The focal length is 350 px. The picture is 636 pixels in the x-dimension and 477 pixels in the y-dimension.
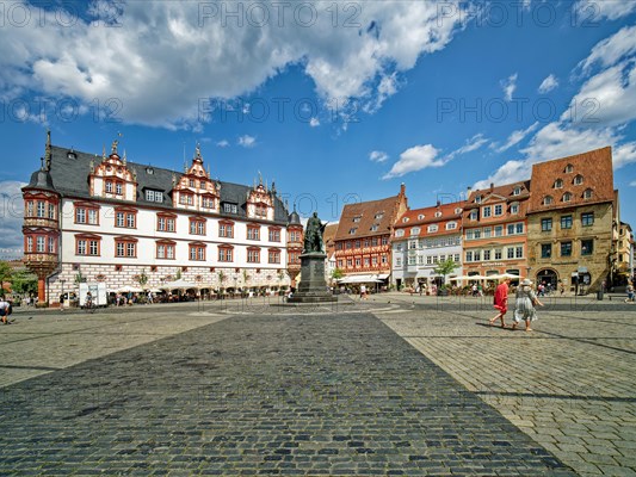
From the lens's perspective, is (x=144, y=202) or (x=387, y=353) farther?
(x=144, y=202)

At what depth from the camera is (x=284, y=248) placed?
48.7 meters

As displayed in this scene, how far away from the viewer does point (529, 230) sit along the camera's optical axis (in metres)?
39.2

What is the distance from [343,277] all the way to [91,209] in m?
34.6

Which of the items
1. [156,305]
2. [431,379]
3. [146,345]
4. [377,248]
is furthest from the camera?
[377,248]

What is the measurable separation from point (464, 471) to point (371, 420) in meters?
1.21

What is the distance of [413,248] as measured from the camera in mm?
48993

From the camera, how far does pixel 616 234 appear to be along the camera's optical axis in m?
40.4

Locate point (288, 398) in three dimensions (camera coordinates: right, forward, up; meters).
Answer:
(-0.40, 4.68, -2.16)

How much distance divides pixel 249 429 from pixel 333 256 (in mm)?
55389

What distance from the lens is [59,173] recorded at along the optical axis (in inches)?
1307

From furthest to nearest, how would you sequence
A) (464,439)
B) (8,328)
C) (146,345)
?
(8,328) > (146,345) > (464,439)

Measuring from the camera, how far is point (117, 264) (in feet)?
114

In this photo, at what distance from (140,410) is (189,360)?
2.71 m

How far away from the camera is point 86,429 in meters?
3.82

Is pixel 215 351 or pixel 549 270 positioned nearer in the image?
pixel 215 351

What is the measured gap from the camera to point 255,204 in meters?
46.7

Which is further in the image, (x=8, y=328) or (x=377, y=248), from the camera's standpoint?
(x=377, y=248)

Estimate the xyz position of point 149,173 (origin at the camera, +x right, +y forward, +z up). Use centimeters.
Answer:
(-1947, 4024, 751)

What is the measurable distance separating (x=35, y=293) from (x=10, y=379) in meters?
76.3

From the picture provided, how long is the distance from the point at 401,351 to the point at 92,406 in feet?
18.4

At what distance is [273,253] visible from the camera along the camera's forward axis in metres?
47.5

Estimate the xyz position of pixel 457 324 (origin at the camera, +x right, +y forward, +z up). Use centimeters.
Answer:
(478, 1201, -297)
